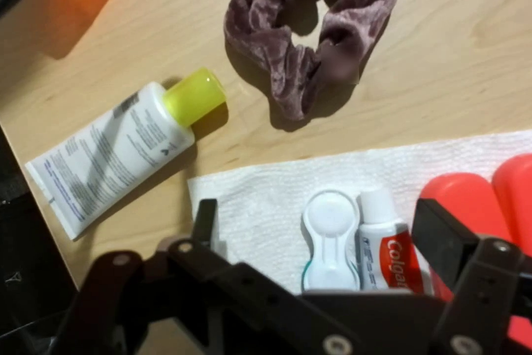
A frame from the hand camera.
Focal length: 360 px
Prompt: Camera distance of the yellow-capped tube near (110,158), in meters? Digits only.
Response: 0.20

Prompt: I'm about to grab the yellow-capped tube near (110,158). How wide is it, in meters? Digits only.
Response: 0.04

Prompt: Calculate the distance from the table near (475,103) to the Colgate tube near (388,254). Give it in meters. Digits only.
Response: 0.10

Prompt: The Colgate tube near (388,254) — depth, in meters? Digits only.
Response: 0.19

